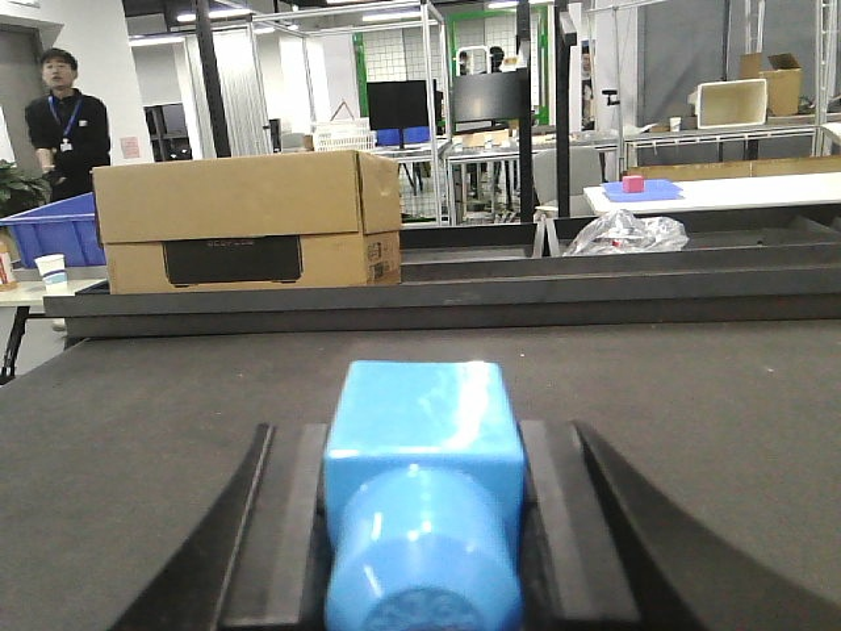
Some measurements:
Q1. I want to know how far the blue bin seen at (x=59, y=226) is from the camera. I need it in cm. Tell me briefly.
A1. 171 centimetres from the camera.

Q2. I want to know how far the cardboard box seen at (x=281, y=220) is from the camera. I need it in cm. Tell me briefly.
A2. 103 centimetres from the camera.

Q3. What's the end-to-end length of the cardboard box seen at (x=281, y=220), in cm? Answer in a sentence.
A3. I'd guess 50 centimetres.

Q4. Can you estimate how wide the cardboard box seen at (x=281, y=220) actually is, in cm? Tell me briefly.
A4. 21 centimetres or so.

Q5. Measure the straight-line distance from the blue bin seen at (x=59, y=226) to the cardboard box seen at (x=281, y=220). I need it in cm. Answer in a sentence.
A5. I'd say 99 centimetres.

